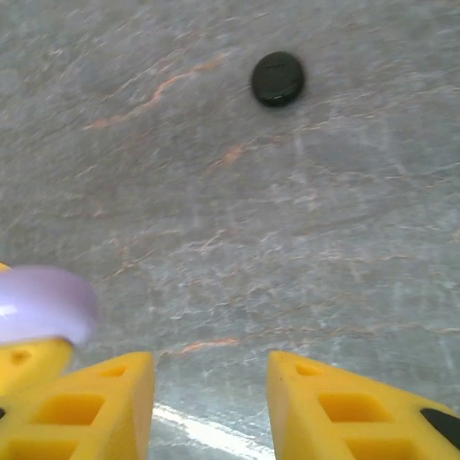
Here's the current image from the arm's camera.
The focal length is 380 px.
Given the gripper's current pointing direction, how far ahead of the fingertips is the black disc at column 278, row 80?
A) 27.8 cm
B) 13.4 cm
A
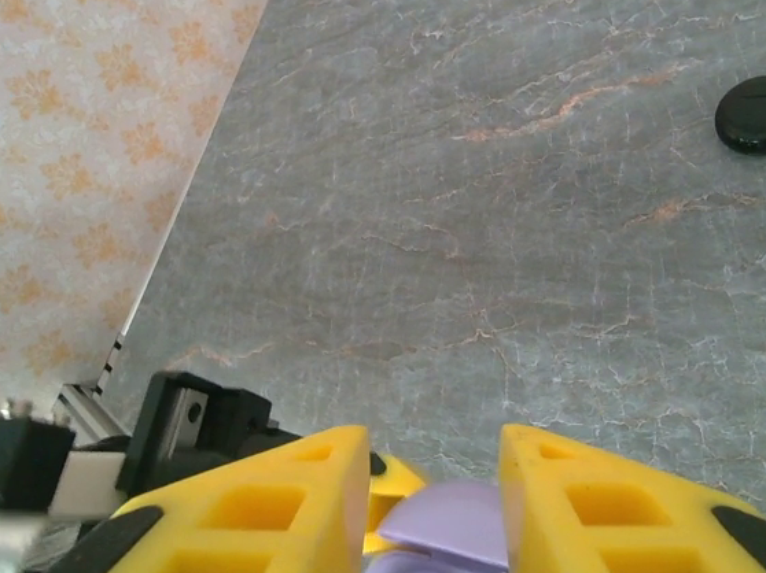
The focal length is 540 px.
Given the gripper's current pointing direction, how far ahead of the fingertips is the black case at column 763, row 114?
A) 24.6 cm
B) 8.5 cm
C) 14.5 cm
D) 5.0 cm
A
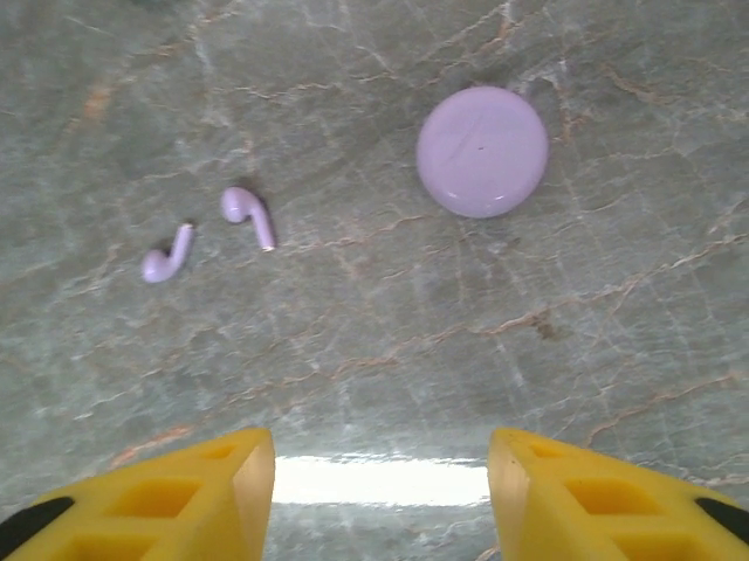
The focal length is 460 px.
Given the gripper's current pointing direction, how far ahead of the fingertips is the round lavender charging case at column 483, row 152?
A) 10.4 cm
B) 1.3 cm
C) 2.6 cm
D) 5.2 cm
A
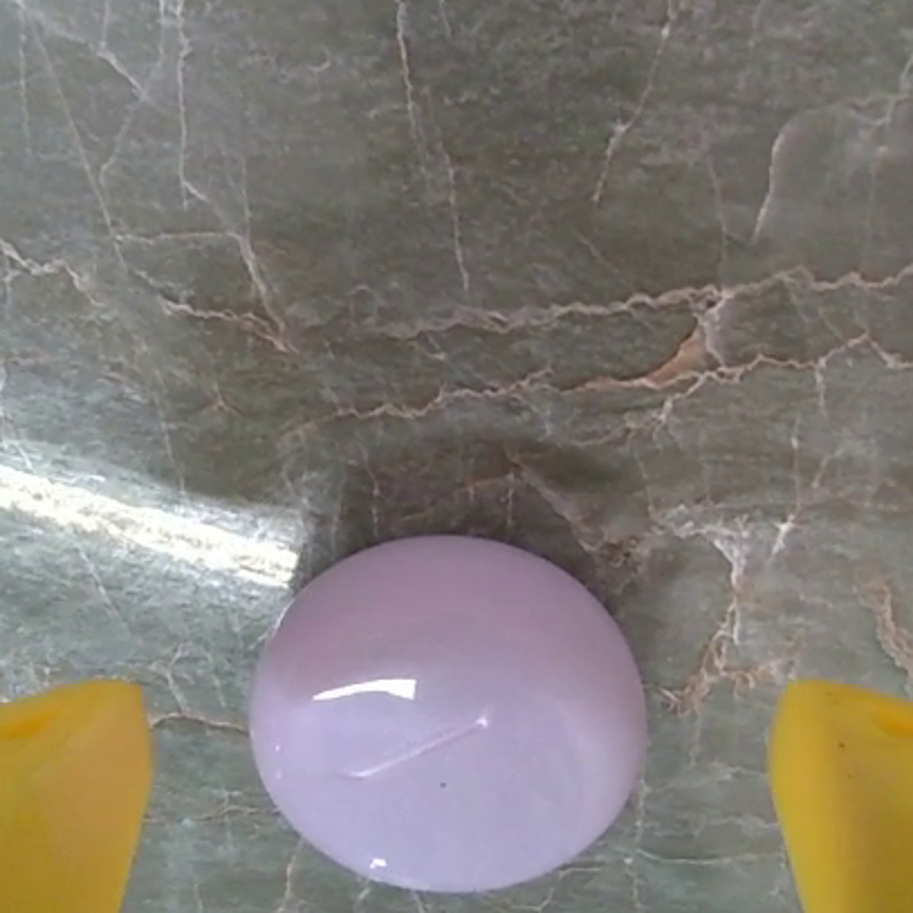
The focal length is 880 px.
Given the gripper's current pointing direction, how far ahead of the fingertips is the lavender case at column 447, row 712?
0.6 cm
